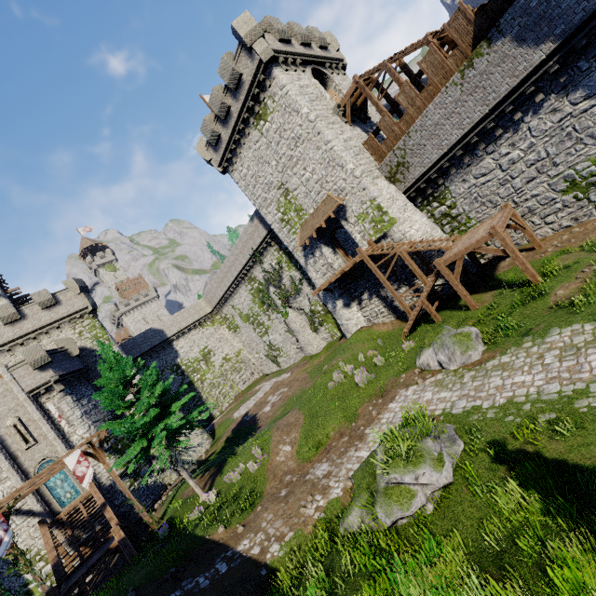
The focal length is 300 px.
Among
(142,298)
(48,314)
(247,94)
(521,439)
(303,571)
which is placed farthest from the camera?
(142,298)

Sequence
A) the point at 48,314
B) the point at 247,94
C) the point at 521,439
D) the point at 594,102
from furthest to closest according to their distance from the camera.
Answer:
the point at 48,314, the point at 247,94, the point at 594,102, the point at 521,439

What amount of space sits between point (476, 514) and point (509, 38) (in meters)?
18.3

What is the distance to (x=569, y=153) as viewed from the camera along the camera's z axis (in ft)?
46.4

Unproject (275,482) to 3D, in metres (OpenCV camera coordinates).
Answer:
(-1.09, 8.81, 14.20)

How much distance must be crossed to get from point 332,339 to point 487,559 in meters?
28.2

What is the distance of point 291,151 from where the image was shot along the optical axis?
2248 centimetres

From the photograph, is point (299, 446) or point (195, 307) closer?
point (299, 446)

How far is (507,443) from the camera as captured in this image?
305 inches

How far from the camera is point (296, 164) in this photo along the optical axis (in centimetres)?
2270

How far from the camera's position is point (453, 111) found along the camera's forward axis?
53.0ft

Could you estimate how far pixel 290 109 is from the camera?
826 inches

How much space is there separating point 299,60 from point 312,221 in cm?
1158

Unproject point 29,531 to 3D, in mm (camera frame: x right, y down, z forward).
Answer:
(-19243, 16708, 21344)

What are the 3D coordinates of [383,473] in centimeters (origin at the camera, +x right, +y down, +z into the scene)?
(239, 491, 834)

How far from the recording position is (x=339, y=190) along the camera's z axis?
21531 mm

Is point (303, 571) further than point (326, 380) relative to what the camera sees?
No

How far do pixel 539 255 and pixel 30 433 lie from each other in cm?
3680

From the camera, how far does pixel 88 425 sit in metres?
25.6

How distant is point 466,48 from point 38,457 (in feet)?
127

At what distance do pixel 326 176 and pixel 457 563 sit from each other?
69.4ft

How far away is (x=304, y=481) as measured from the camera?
12547mm

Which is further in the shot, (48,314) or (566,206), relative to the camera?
(48,314)
